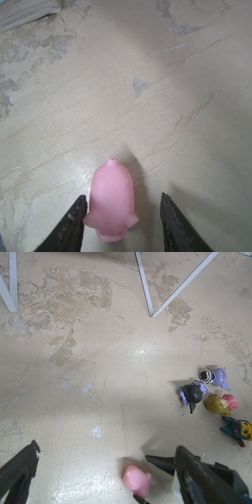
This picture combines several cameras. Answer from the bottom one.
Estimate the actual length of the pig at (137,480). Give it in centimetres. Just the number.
4.3
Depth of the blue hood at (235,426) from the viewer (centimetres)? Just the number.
29.8
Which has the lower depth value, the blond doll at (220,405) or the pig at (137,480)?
pig
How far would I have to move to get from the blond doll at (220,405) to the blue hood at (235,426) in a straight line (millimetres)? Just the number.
64
